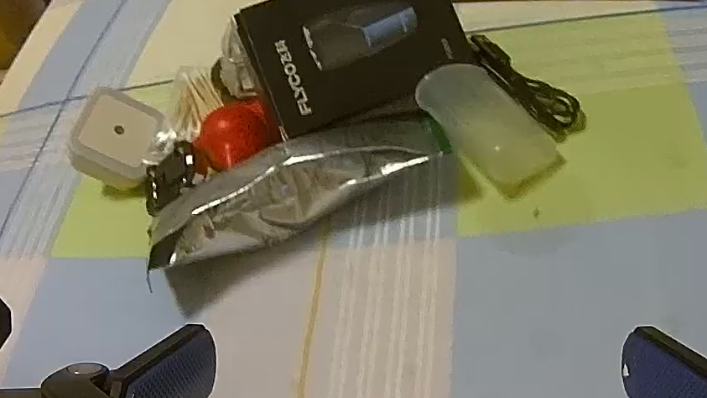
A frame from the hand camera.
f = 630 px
Operator: The translucent case at [492, 128] doesn't move. Which way, right or left, does the silver foil pouch need to travel in the image to reach it? Answer in JSON.
Robot: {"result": "right"}
Operator: To be placed on the translucent case at [492, 128], does the black FLYCO box at [354, 54] have to go down or up in the frame? Answer in JSON.
Robot: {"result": "down"}
Operator: Seen in the photo, is the white square container at [113, 138] positioned left or right of the translucent case at [492, 128]? Answer in JSON.
Robot: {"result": "left"}
Operator: To get to the black FLYCO box at [354, 54] in this view, which way must the white square container at [113, 138] slide, left or right? Answer in JSON.
Robot: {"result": "right"}
Operator: The red toy: which way does the translucent case at [492, 128] have to move to get there, right or left? Answer in JSON.
Robot: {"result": "left"}
Operator: Quick one: in the image, is the translucent case at [492, 128] down or up from the silver foil pouch? Answer in JSON.
Robot: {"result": "up"}
Operator: On the screen, to get to the black FLYCO box at [354, 54], which vertical direction does the red toy need to take? Answer in JSON.
Robot: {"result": "up"}
